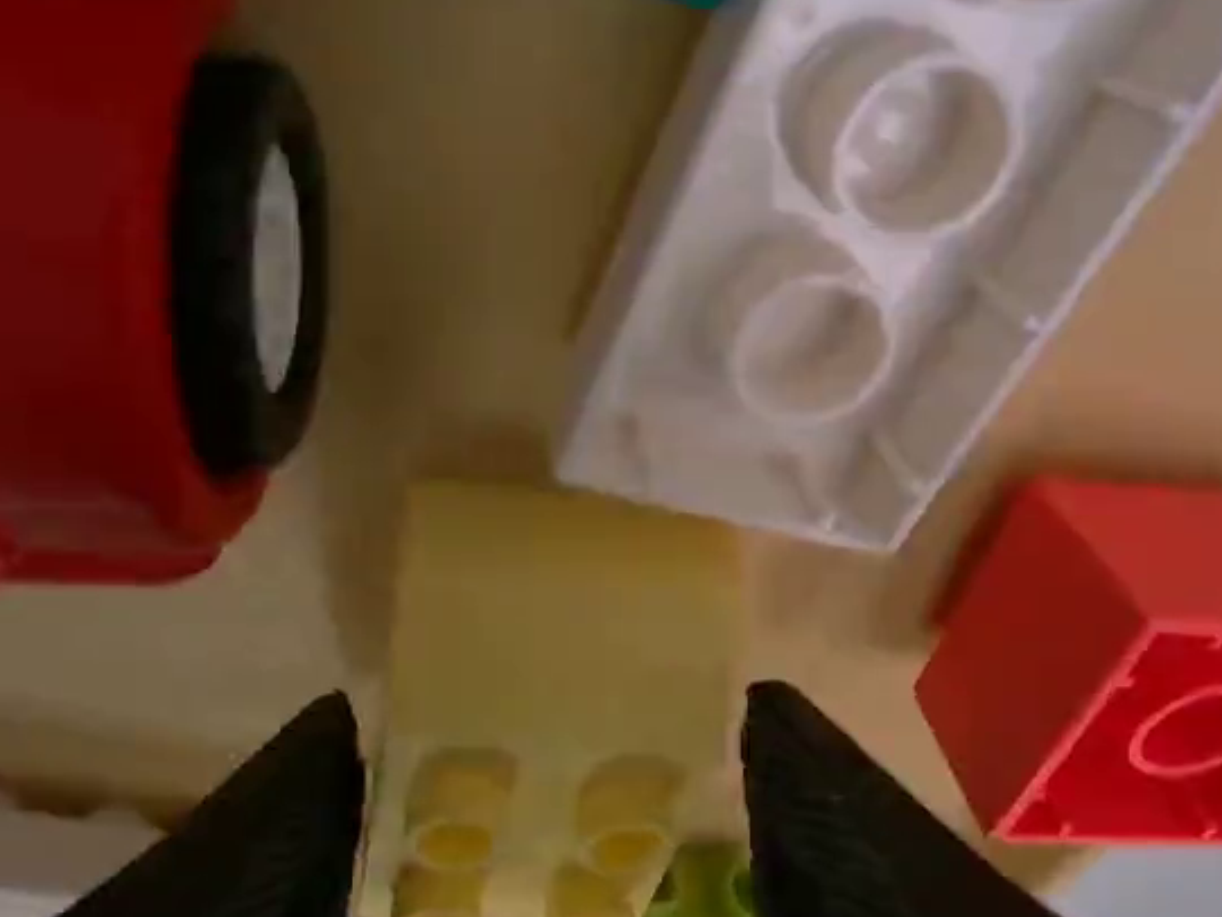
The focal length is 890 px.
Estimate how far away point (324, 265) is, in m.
0.071
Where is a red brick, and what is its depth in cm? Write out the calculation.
Location: (1031, 635)
Opposite edges: (1085, 482), (1085, 843)
Apparent size = 843 − 482 = 361 px
True size ≈ 3.6 cm
Distance from the camera = focal length × true size ÷ apparent size = 890 × 3.6 ÷ 361 = 8.9 cm
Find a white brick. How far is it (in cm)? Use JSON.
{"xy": [692, 409], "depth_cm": 7.4}
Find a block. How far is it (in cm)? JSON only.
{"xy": [568, 635], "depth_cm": 7.8}
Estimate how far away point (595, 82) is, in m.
0.068
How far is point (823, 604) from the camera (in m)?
0.102
